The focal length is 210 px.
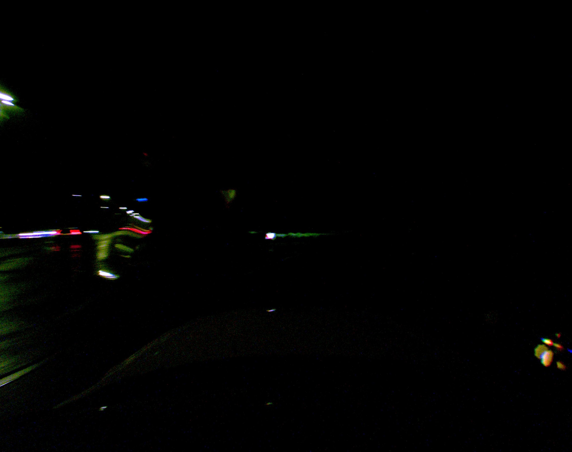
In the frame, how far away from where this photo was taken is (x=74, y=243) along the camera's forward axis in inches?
805

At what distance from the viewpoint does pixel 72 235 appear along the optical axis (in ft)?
67.2

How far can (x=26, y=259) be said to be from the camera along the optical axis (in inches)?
400

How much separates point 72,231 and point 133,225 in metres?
20.1

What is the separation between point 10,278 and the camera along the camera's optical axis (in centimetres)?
652

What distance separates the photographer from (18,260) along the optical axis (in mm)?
9793

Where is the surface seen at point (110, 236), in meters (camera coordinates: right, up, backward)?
(-4.62, -0.29, -5.51)

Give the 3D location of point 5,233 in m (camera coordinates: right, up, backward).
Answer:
(-28.62, -0.86, -21.54)

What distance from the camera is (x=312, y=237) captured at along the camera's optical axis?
2070 cm

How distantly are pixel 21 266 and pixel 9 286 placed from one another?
4558mm

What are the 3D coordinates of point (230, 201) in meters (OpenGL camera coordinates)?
(-2.54, 0.99, -9.12)

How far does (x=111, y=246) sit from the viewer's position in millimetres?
5415

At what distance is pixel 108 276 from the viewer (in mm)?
6436

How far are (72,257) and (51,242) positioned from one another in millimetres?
13816

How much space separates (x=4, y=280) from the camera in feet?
20.6
